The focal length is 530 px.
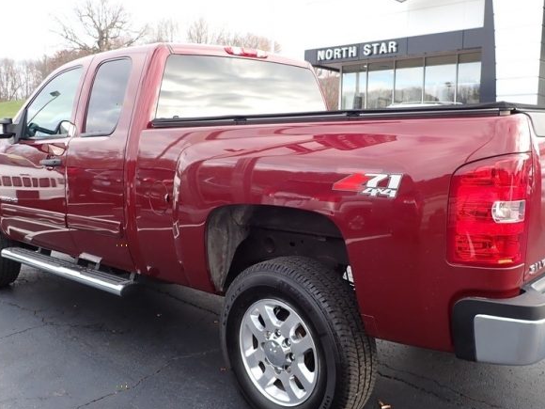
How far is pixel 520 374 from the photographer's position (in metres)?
3.43

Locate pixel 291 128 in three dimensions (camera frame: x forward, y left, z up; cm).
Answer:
(269, -10, 38)

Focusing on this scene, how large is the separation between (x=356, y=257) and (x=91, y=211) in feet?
7.34

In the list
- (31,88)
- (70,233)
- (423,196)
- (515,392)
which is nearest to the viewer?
(423,196)

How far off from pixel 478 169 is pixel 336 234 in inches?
32.5

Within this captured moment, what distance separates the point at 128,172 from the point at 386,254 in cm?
191

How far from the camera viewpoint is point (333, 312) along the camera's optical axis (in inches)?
98.4

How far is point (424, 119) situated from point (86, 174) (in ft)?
8.34

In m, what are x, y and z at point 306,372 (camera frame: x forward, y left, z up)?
(2.71, -0.18, -0.85)

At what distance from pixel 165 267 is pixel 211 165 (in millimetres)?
855

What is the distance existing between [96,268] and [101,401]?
118 cm

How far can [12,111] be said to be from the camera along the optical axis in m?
59.7

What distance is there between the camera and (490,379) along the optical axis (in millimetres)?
3374

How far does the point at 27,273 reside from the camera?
20.2 feet

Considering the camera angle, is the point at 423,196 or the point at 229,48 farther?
the point at 229,48

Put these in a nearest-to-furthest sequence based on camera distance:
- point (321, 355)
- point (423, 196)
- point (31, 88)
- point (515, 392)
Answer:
point (423, 196) < point (321, 355) < point (515, 392) < point (31, 88)

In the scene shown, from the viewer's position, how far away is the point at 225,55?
4174mm

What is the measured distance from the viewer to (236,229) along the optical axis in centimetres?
322

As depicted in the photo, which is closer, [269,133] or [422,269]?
[422,269]

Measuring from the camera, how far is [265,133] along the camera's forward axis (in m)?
2.80

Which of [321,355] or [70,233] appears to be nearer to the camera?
[321,355]

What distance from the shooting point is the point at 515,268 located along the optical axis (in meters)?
2.07

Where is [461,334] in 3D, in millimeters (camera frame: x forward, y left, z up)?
(2152, -775, -531)
